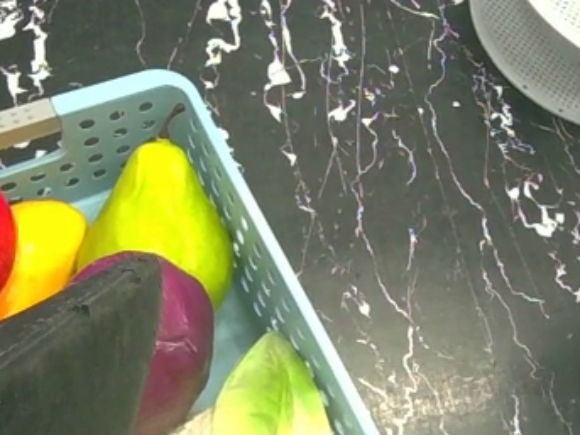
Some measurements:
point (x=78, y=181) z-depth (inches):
15.7
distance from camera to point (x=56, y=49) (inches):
18.5
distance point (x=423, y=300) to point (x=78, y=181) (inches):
7.9
